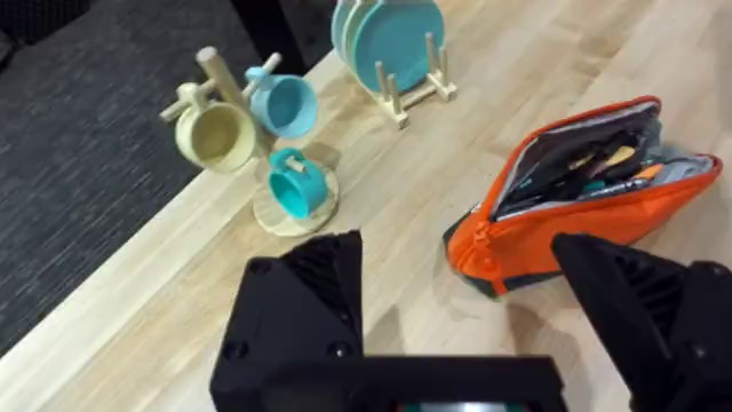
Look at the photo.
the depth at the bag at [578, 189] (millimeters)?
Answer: 378 millimeters
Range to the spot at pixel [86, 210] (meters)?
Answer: 1.744 meters
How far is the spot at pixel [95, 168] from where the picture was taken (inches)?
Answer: 72.6 inches
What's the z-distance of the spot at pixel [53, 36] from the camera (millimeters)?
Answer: 2427 millimeters
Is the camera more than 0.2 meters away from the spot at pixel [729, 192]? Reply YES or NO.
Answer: YES
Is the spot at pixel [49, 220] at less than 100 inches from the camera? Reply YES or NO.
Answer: YES
